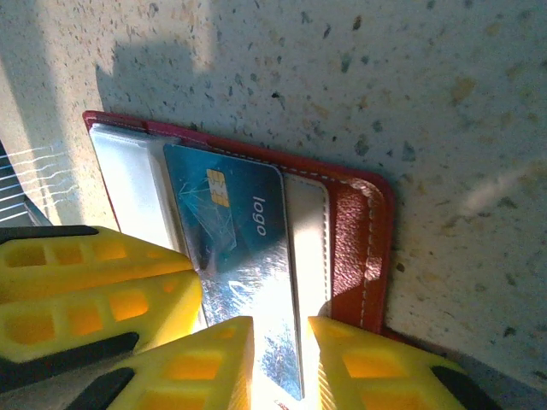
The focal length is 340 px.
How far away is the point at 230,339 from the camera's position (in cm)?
7.5

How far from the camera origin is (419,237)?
2.63 inches

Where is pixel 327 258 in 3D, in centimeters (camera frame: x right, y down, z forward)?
(1.3, 1.2, 8.1)

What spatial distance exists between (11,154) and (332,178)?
0.574m

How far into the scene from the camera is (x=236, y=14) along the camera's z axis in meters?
0.079

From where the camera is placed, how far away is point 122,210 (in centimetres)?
15.8

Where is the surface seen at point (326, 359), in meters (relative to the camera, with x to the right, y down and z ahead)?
(0.010, 0.030, 0.066)

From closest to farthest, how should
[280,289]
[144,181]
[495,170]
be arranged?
[495,170]
[280,289]
[144,181]

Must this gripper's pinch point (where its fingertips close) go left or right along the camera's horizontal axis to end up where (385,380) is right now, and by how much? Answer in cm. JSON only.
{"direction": "right", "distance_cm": 1.8}

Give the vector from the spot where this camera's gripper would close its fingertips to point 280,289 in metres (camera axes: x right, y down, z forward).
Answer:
(0.000, -0.011, 0.005)

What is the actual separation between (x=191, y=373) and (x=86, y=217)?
255 mm

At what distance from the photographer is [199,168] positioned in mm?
103

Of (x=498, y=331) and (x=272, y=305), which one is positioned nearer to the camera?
(x=498, y=331)

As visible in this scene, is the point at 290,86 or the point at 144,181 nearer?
the point at 290,86

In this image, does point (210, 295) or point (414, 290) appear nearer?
point (414, 290)

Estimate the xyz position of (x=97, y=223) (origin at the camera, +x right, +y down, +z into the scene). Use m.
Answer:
(-0.140, 0.012, 0.262)

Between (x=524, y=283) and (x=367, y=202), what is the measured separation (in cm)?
3.0

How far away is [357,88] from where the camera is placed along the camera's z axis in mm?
64

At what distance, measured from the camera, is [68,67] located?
174 mm

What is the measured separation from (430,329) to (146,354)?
6.1 cm

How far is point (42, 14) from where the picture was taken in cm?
17.2

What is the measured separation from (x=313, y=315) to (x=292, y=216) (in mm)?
31

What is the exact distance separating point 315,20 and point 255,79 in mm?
22

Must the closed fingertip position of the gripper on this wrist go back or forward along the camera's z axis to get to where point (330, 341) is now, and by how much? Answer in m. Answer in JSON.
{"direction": "back", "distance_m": 0.019}

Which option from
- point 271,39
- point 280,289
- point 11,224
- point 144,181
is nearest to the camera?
point 271,39

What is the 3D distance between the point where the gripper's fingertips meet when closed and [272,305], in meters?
0.012

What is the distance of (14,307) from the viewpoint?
0.275ft
